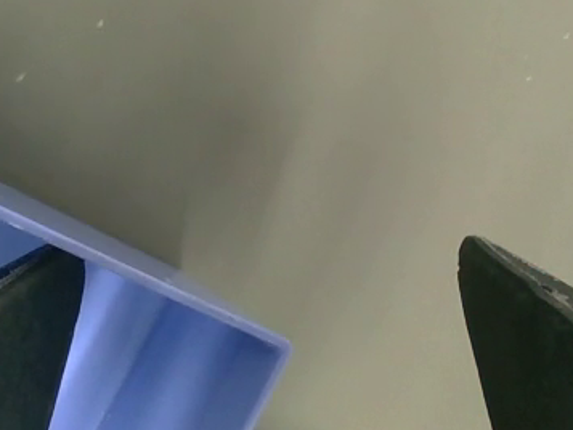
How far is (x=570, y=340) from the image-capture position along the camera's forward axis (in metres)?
0.10

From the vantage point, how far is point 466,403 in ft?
0.88

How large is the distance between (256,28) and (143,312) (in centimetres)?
9.8

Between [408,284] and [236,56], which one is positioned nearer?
[236,56]

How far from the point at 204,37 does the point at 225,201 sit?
53 millimetres

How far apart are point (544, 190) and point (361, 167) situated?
9.5 cm

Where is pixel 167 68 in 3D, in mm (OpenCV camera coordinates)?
(-37, -46, 192)

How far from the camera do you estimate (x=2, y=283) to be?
11.2 cm

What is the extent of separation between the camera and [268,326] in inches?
8.72

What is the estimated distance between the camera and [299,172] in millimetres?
218

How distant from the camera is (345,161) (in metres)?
0.23

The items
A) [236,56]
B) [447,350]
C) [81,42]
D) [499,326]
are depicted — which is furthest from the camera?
[447,350]

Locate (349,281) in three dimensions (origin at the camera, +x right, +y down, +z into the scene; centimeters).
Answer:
(2.3, 2.4, 23.4)

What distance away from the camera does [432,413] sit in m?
0.26

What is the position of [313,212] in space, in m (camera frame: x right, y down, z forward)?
(0.010, -0.001, 0.223)

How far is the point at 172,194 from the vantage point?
19.9 cm

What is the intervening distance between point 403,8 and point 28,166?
142mm

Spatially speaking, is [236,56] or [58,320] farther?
[236,56]

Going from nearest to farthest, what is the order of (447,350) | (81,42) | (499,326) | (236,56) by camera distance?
1. (499,326)
2. (81,42)
3. (236,56)
4. (447,350)

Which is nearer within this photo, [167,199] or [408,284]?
[167,199]

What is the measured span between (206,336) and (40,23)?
100 millimetres

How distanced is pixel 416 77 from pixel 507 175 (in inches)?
2.45

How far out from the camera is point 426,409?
0.26 meters
